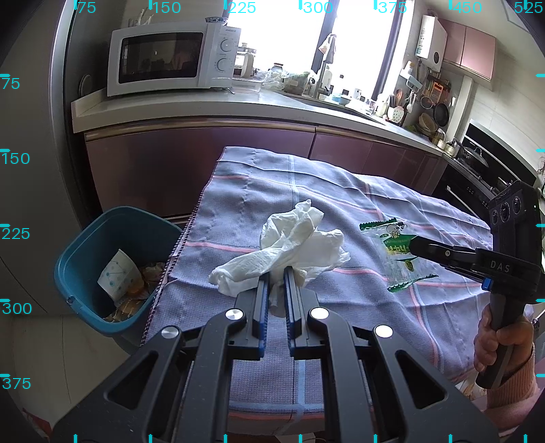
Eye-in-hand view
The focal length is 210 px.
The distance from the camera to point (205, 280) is seven inches.
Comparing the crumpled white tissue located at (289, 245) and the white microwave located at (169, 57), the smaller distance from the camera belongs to the crumpled white tissue.
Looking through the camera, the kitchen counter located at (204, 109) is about eighteen inches away.
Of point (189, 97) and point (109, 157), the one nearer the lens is point (109, 157).
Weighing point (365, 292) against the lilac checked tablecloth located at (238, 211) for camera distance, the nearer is point (365, 292).
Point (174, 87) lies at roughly twenty inches from the camera.
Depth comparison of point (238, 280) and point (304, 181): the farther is point (304, 181).
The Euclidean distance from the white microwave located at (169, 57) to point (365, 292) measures thirty inches.
